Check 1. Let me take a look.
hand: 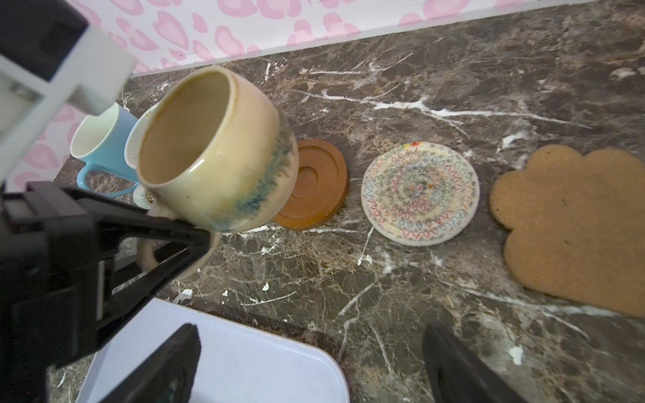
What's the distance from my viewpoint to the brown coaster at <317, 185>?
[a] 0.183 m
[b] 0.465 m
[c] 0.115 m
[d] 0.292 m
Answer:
d
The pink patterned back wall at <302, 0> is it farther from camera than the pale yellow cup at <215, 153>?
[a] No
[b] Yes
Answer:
b
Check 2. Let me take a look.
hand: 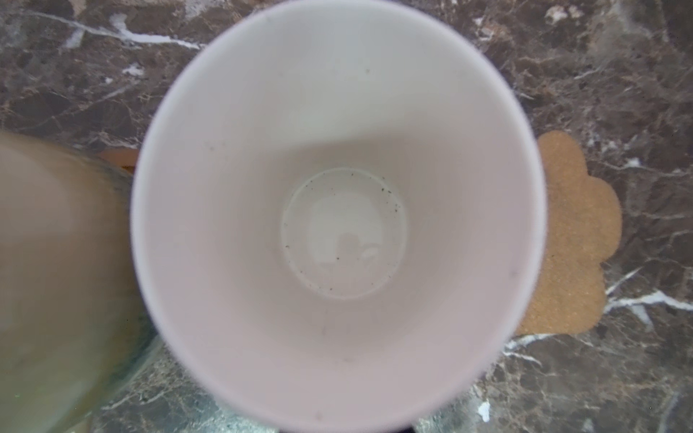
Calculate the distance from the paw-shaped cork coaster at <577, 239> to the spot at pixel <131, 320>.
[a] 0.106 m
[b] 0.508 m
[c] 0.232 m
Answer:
c
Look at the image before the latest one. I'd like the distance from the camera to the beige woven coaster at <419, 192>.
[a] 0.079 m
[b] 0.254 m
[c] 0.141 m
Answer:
b
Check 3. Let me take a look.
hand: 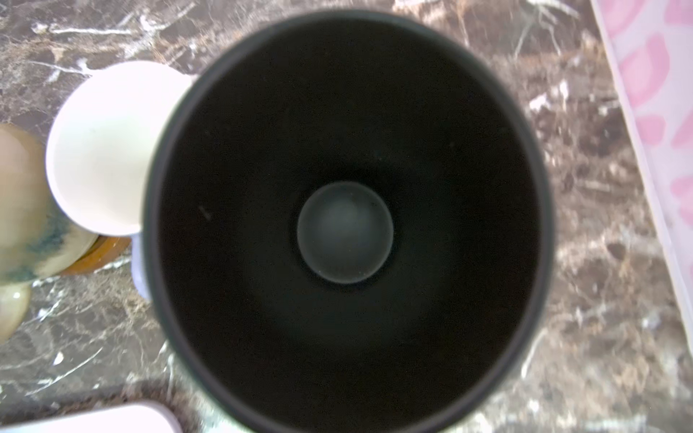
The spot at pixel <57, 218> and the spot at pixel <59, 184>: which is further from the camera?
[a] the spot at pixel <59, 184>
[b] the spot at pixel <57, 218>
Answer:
b
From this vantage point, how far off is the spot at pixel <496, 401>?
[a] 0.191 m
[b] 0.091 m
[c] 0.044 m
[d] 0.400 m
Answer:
a
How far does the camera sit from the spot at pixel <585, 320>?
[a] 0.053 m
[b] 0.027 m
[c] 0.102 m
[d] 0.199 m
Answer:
d
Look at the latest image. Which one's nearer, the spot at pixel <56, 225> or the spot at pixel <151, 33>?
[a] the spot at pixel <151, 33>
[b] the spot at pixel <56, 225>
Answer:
b
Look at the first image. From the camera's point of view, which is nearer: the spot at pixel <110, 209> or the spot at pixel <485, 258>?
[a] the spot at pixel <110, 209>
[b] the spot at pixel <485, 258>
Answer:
a
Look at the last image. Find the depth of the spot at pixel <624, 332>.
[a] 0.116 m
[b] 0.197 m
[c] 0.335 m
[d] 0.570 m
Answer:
b
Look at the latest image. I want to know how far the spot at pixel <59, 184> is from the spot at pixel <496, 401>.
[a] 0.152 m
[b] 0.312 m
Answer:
b
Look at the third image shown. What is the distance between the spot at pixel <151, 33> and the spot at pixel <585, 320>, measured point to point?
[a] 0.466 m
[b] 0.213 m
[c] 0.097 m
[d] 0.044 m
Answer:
a
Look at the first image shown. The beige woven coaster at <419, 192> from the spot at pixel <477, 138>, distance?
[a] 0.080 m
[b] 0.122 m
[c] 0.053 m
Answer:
a
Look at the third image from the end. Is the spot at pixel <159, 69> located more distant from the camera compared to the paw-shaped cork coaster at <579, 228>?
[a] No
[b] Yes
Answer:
b
